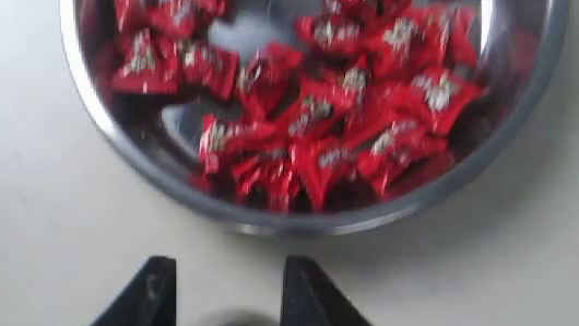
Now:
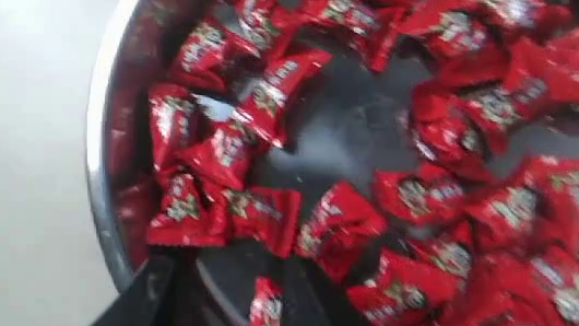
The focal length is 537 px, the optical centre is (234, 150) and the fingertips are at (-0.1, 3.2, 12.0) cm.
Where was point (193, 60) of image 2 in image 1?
out of view
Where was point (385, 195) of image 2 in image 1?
[303, 36]
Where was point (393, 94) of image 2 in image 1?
out of view
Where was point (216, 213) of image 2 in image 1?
[170, 64]
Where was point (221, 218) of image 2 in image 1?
[173, 66]
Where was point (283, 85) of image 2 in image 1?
out of view
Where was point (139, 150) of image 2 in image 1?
[103, 22]
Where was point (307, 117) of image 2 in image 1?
out of view
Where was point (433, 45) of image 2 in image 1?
out of view
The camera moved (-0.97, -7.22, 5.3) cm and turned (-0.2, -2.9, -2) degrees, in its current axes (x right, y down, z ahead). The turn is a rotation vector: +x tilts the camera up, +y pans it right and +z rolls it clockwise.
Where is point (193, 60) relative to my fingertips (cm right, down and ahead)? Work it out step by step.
Same point in image 1: out of view, so can't triangulate
Depth by eye ≈ 23.5 cm
Right of the camera = (x − centre x) × depth / focal length = (193 − 234) × 23.5 / 537 = -1.8 cm
Down from the camera = (y − centre y) × depth / focal length = (60 − 150) × 23.5 / 537 = -3.9 cm
From the fingertips = (right, down, depth) − fingertips = (-1.8, -3.9, 23.5) − (-0.1, 3.2, 12.0) = (-1.7, -7.1, 11.5) cm
Would closing now pinch that exact spot? no
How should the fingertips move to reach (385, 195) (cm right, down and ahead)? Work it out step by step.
Same point in image 1: (303, 36)
Lens distortion: small
Without the rotation = (303, 36) rotated by (0.2, 2.9, 2) degrees = (335, 36)
Disparity in y = 36 − 195 = -159 px
Pixels from centre = 36 − 150 = -114 px
Depth = (focal length × move down − pixels from centre × move ahead) / disparity = (537 × (-7.22) − (-114) × 5.3) / (-159) = (-3877.14 − (-604.2)) / (-159) = -3272.94 / (-159) = 20.6 cm
Right of the camera = (x − centre x) × depth / focal length = (385 − 234) × 20.6 / 537 = 5.8 cm
Down from the camera = (y − centre y) × depth / focal length = (195 − 150) × 20.6 / 537 = 1.7 cm
From the fingertips = (right, down, depth) − fingertips = (5.8, 1.7, 20.6) − (-0.1, 3.2, 12.0) = (5.9, -1.5, 8.6) cm
Would closing now pinch that exact spot? no
